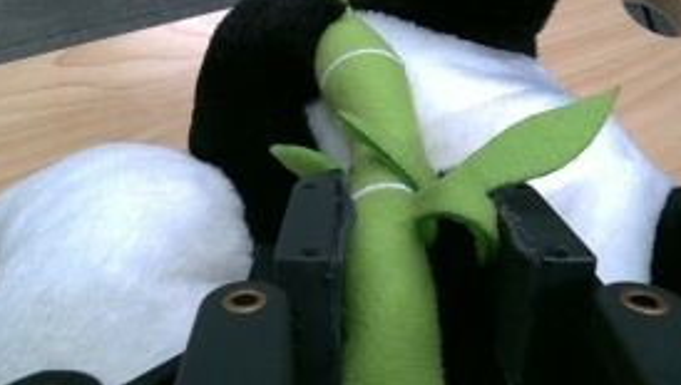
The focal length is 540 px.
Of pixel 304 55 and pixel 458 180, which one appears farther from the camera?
pixel 304 55

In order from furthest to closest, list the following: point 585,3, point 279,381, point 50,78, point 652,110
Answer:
1. point 585,3
2. point 652,110
3. point 50,78
4. point 279,381

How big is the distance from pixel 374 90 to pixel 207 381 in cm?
7.1

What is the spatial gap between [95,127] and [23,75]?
0.147 ft

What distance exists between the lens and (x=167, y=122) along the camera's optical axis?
0.247m

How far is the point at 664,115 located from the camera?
0.951ft

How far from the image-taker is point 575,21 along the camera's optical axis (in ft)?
1.047

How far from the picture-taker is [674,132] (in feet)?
0.933

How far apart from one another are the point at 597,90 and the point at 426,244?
0.246m

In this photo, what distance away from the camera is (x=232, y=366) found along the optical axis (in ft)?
0.199

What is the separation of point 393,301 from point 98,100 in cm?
21.1

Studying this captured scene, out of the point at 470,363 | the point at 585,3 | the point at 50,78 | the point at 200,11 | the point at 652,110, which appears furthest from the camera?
the point at 200,11

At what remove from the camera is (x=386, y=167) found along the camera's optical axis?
99 mm

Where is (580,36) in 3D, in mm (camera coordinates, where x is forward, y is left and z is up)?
(313, -140, 92)

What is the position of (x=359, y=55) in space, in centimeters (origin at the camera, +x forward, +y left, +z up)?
(12.0, -0.4, 3.0)

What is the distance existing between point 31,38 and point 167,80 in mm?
1004

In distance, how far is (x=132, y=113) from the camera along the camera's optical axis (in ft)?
0.811

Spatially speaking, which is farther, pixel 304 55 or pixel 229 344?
pixel 304 55

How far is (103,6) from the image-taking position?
1.143 m

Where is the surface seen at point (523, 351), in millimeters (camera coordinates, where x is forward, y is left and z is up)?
(77, -27, -23)

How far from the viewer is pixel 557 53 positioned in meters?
0.303

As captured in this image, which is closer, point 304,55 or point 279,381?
point 279,381
